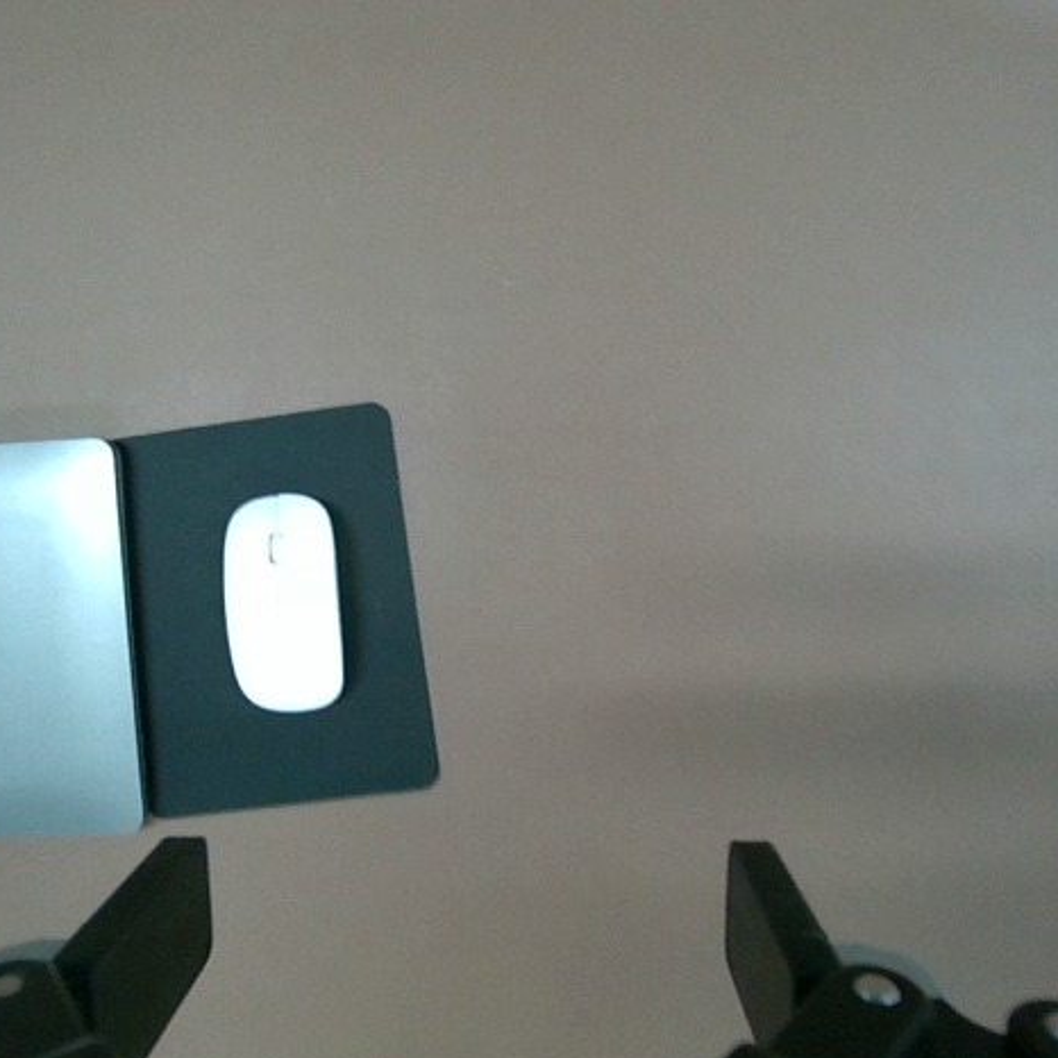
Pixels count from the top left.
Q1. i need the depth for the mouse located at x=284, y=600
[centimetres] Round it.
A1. 46 cm.

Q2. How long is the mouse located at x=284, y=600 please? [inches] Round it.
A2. 4 in.

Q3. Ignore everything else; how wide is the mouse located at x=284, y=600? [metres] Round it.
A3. 0.06 m.

